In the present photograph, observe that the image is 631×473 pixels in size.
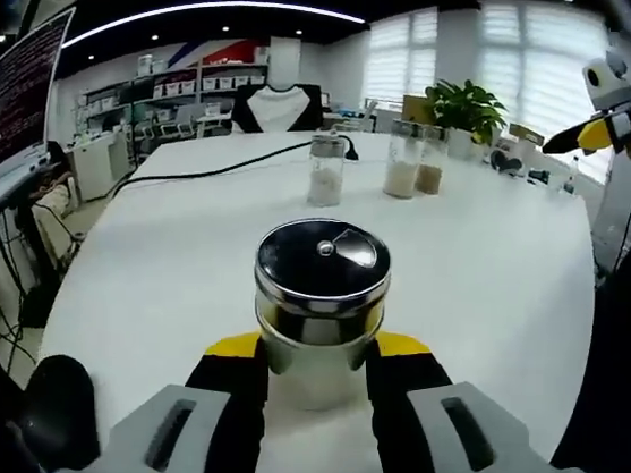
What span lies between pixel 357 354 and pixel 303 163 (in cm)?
47.3

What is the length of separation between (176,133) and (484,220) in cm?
445.0

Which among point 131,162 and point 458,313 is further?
point 131,162

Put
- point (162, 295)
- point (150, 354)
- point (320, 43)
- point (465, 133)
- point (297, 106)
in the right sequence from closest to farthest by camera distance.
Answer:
point (150, 354), point (162, 295), point (465, 133), point (297, 106), point (320, 43)

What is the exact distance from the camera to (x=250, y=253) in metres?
0.216

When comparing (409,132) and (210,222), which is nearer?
(210,222)

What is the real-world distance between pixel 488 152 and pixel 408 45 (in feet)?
9.788

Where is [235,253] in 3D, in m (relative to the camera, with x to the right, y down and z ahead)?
(-0.075, 0.016, 0.213)

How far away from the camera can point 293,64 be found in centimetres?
412.4

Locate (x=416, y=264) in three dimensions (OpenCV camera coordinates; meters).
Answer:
(0.097, 0.028, 0.214)

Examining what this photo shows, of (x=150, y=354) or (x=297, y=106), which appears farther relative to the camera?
(x=297, y=106)

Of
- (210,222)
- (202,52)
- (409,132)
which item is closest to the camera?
(210,222)

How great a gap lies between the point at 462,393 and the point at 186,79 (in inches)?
208.32

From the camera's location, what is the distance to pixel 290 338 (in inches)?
2.73

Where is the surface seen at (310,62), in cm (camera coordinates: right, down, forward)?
(-12.0, -391.3, 436.4)

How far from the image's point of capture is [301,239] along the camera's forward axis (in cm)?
7.8

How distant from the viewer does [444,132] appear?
34.3 cm

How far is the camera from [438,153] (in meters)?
0.361

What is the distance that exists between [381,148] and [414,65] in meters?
2.964

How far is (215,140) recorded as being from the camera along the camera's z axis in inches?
32.30

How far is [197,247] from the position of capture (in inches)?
8.51

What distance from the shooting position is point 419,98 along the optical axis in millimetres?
949

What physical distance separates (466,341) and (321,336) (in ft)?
0.439
